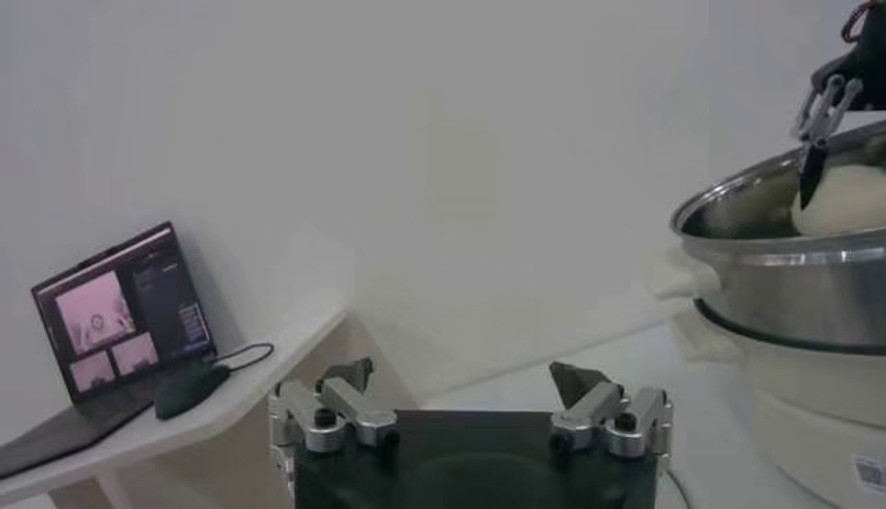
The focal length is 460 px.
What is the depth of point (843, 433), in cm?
29.8
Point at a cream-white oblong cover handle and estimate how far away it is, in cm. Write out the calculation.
Position in the image: (681, 278)
Opposite edges: (646, 274), (714, 271)
Size in pixels = √((714 − 646)² + (274 − 271)²) = 68 px
Physical size ≈ 5.4 cm
Distance from the camera = focal length × physical size / size in pixels = 460 × 5.4 / 68 = 36.5 cm
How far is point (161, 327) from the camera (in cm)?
83.3
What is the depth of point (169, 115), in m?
0.79
